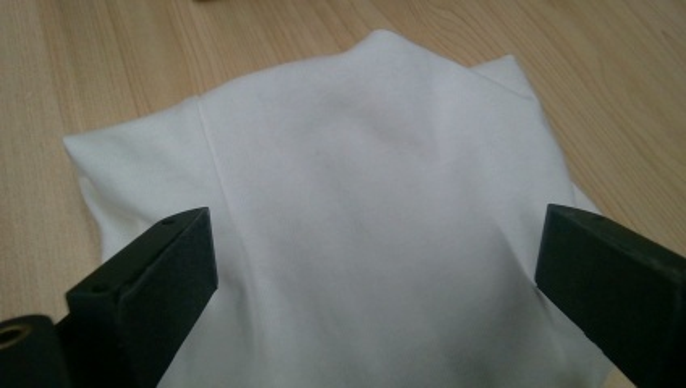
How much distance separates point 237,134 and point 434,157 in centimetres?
6.6

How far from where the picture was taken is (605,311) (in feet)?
0.23

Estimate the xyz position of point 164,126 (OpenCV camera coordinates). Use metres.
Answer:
(-0.061, -0.024, 0.121)

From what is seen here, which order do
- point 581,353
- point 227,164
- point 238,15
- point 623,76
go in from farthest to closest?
1. point 623,76
2. point 238,15
3. point 227,164
4. point 581,353

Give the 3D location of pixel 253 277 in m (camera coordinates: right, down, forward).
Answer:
(-0.022, 0.021, 0.089)

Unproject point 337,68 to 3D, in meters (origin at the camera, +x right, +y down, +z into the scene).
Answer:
(-0.001, -0.044, 0.122)

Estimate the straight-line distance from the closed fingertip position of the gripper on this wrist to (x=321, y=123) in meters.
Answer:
0.04

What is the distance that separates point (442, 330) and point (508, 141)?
0.228ft

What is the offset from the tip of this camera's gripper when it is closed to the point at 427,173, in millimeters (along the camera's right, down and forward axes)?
(19, -15, 0)

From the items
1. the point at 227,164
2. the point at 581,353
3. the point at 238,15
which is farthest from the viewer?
the point at 238,15

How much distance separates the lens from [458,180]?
113 millimetres

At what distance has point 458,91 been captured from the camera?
12.7 cm

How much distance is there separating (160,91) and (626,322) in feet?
0.57

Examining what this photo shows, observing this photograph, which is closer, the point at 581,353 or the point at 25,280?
the point at 581,353

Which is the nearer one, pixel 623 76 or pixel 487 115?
pixel 487 115

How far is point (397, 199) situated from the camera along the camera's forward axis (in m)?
0.11

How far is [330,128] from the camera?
0.12m

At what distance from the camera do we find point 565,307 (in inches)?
3.21

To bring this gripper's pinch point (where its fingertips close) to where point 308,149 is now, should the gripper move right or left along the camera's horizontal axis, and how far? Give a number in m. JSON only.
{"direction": "left", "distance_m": 0.020}

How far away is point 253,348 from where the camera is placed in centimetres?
8.5

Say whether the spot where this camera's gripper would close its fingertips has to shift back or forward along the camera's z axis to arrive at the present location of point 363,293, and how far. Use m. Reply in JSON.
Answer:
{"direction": "back", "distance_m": 0.023}

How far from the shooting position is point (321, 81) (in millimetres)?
121

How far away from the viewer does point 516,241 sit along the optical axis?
9.6cm

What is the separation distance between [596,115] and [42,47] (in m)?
0.27

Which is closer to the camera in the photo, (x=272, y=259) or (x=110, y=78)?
(x=272, y=259)

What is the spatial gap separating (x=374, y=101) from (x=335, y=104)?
13 millimetres
